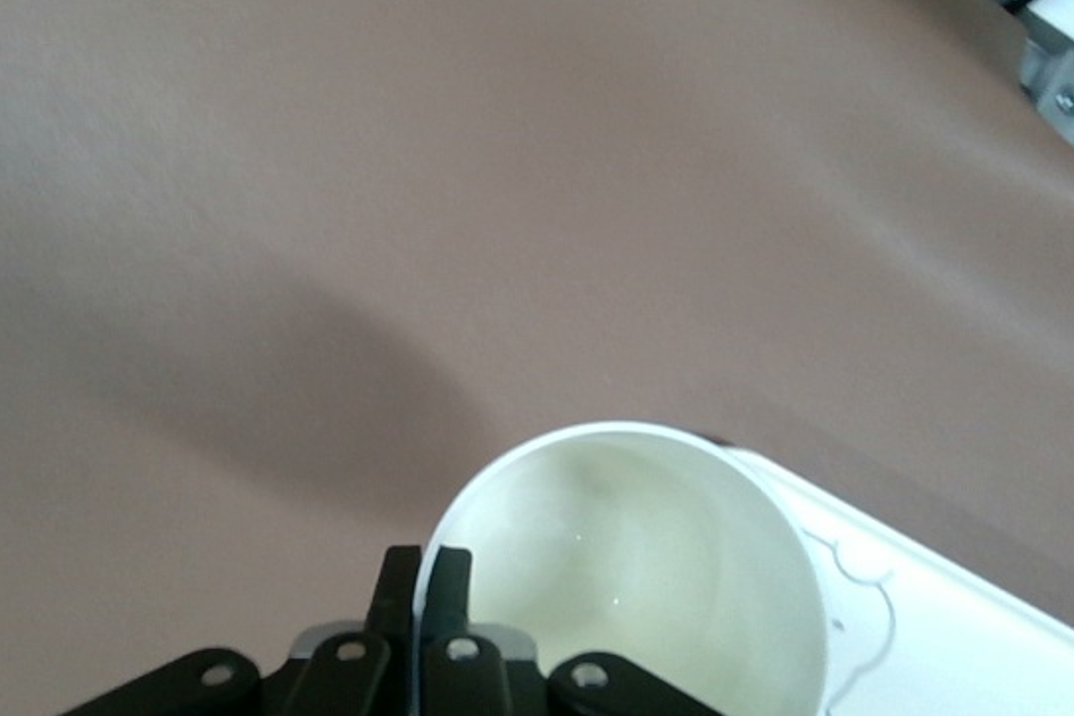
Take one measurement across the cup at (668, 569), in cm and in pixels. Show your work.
True size ≈ 7.4 cm
Endpoints: (453, 500), (825, 620)
Apparent size = √((825 − 453)² + (620 − 500)²) = 391 px
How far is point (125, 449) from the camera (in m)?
0.284
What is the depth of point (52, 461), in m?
0.282
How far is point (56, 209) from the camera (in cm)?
28.4
